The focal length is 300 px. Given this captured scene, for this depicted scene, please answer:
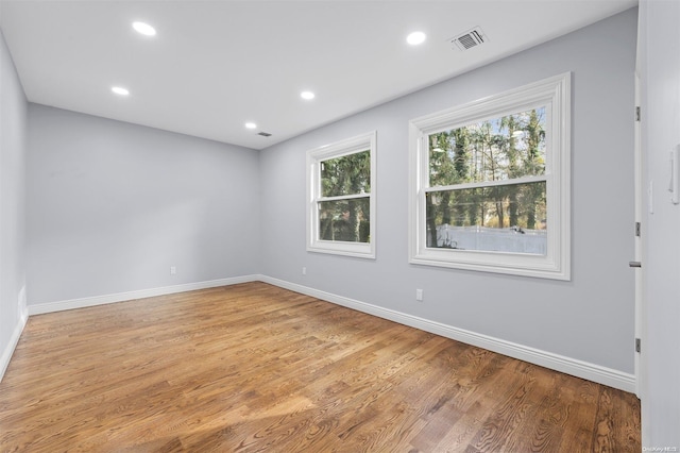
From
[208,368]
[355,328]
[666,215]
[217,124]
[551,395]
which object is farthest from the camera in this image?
[217,124]

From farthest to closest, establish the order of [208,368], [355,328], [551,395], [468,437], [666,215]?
1. [355,328]
2. [208,368]
3. [551,395]
4. [468,437]
5. [666,215]

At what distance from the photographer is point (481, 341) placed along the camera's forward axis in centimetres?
276

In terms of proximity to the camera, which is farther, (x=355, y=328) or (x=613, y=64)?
(x=355, y=328)

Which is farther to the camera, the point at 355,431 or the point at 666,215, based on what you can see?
the point at 355,431

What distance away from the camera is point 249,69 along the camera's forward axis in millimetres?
2910

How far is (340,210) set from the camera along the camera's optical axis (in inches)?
176

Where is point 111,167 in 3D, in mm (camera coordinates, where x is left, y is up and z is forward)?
(3234, 833, 4281)

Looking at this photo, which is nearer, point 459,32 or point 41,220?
point 459,32

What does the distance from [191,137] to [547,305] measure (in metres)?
5.34

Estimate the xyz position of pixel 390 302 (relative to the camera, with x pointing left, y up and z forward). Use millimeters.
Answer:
(-590, -887, 3541)

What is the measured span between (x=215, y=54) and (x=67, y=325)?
10.9 ft

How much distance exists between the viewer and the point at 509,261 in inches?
105

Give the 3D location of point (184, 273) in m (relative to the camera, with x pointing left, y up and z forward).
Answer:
(2.55, -0.77, 4.96)

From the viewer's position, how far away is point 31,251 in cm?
371

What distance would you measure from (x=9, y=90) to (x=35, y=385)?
7.91 ft

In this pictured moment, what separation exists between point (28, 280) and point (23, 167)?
53.8 inches

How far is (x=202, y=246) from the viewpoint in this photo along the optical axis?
518cm

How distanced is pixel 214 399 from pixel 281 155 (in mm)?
4129

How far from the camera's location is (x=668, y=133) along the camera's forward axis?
2.37 feet

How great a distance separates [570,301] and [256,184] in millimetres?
5091

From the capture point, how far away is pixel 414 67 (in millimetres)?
2836

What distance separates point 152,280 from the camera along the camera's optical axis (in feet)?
15.2
